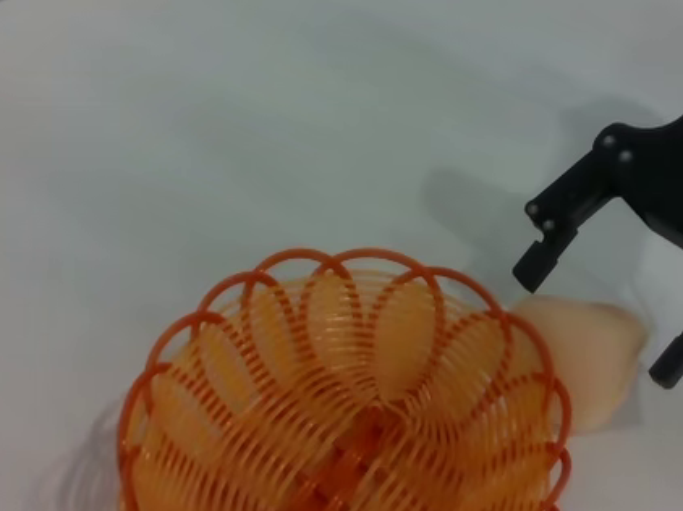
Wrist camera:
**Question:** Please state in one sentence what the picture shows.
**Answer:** The picture shows black gripper fingers near an orange woven basket and a pale beige object on a whitish surface.

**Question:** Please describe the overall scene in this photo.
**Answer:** A woven orange basket with a scalloped rim rests on a plain, pale surface. A smooth, pale beige object lies partly behind it on the right, near the black fingers of a gripper. Soft shadows fall across the surface.

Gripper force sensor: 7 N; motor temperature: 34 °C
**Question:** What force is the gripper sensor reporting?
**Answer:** The gripper force sensor is reporting 7 N.

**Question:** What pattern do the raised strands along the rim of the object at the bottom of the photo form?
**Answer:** A series of overlapping loops

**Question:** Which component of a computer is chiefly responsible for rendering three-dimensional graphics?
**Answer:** The graphics processing unit (GPU)

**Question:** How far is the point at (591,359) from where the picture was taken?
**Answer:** Around 405 mm.

